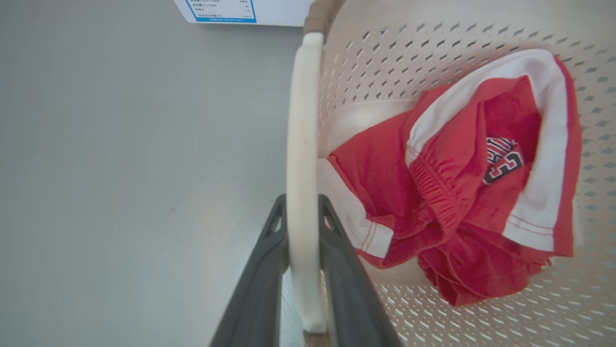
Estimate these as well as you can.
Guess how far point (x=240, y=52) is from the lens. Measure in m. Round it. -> 0.26 m
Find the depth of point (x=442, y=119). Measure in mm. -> 170 mm
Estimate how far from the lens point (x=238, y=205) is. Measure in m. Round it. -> 0.25 m
